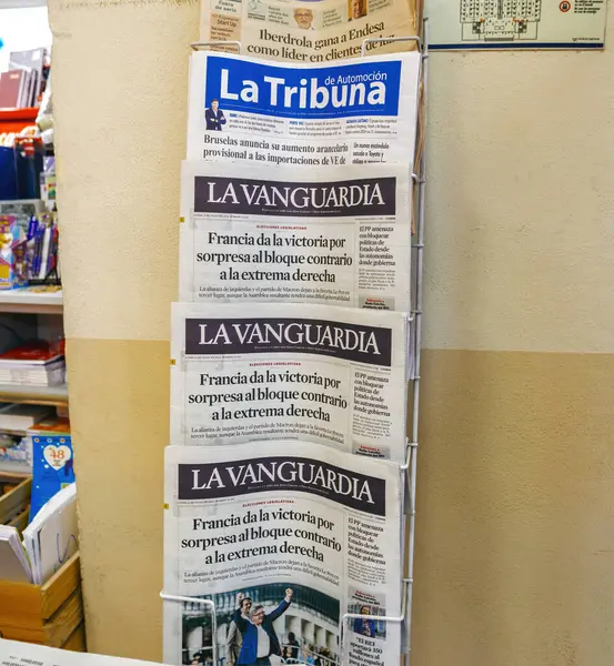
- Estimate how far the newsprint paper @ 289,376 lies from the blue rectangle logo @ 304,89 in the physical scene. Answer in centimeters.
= 36.5
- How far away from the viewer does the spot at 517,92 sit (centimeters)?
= 114.5
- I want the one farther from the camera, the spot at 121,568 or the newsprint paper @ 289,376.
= spot at 121,568
